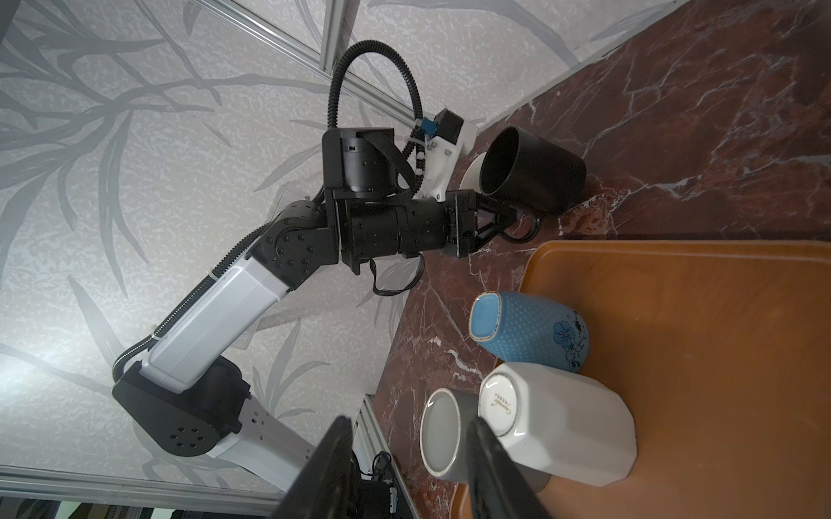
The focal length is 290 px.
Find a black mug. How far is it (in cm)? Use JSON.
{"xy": [535, 173], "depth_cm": 34.1}
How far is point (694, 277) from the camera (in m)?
0.242
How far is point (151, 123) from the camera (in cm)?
64.3
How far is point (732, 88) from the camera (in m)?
0.265
